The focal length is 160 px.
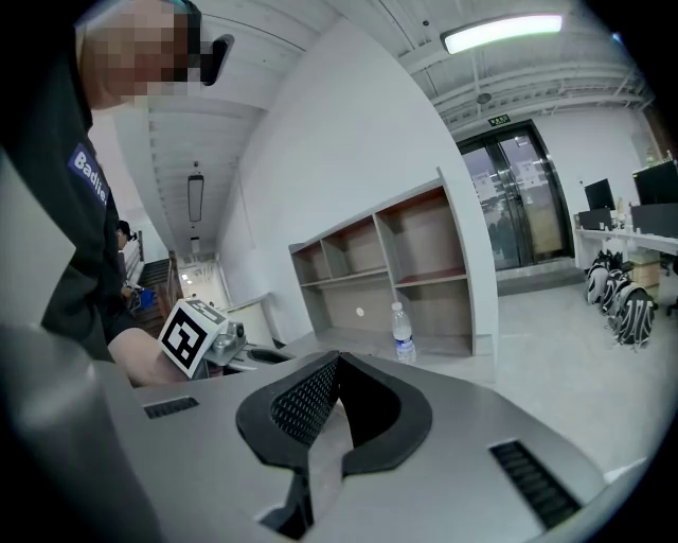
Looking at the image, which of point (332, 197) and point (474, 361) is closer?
point (474, 361)

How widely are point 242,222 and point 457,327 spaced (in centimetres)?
225.9

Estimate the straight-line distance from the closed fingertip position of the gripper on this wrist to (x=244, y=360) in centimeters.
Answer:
13.2

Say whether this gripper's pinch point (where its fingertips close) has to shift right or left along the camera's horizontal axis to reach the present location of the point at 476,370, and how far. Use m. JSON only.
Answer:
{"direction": "right", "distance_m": 0.407}

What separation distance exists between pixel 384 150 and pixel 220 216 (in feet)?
10.866

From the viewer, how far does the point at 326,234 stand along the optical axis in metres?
0.726

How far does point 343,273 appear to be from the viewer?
2.681ft

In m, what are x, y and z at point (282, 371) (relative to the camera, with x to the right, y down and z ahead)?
(-0.031, 0.054, 0.076)

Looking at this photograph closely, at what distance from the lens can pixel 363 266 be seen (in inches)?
30.60

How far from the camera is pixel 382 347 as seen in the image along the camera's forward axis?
644 millimetres

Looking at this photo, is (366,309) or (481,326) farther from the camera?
(366,309)

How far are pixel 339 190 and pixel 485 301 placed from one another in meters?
0.798

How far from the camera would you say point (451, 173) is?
17.13 inches

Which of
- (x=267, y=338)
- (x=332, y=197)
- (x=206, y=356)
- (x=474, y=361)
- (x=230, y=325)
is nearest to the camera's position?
(x=206, y=356)

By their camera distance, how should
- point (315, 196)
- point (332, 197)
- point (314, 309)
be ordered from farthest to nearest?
1. point (314, 309)
2. point (315, 196)
3. point (332, 197)

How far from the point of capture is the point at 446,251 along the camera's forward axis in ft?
1.691

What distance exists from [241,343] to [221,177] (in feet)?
8.728

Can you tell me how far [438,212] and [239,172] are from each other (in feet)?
7.198

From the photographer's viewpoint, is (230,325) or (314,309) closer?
(230,325)

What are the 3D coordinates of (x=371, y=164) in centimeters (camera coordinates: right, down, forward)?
(13.9, -46.9, 61.7)

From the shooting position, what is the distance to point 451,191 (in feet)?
1.487

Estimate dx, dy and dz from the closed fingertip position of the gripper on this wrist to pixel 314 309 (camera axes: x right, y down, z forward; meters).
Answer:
(-0.156, 0.185, 0.896)

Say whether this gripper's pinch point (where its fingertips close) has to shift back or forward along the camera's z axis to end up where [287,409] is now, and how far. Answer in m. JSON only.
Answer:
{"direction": "back", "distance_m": 0.049}

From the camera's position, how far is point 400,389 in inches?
2.34

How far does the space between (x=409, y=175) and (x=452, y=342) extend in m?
0.661

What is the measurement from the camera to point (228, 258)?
2.661 m

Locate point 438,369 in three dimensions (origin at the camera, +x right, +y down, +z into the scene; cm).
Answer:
(31.2, 31.0, 41.4)
